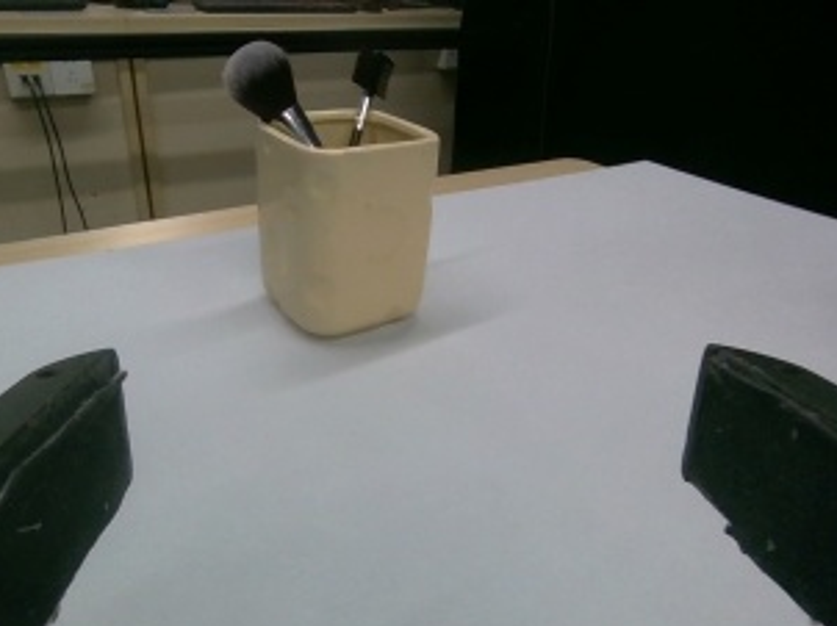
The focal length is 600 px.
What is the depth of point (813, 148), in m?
0.99
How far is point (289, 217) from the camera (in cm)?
31.4
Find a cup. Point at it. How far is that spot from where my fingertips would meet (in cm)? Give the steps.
Where the fingertips would meet: at (398, 372), depth ≈ 11.4 cm
Cup: at (345, 198), depth ≈ 29.5 cm
Ahead = object depth - fingertip depth = 29.5 - 11.4 = 18.1 cm
Right of the fingertips ≈ -1.1 cm
Down from the fingertips ≈ -7.3 cm
Total distance = √(ahead² + right² + down²) = √(18.1² + (-1.1)² + (-7.3)²) = 19.5 cm
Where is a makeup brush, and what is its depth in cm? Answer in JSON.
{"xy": [259, 73], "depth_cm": 30.7}
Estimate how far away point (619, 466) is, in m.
0.27
